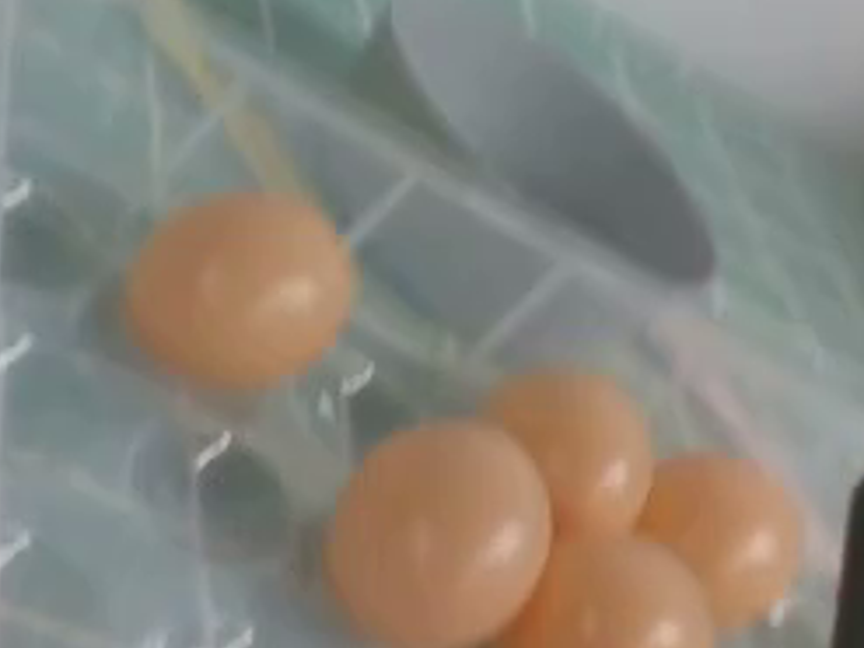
Q: Before I do anything, I need to know how wide the smooth orange-tan egg at (x=243, y=281) is. A rough figure will do.
A: 5 cm
Q: What's the range from the camera to the smooth orange-tan egg at (x=243, y=281)? A rough figure will do.
A: 43 cm
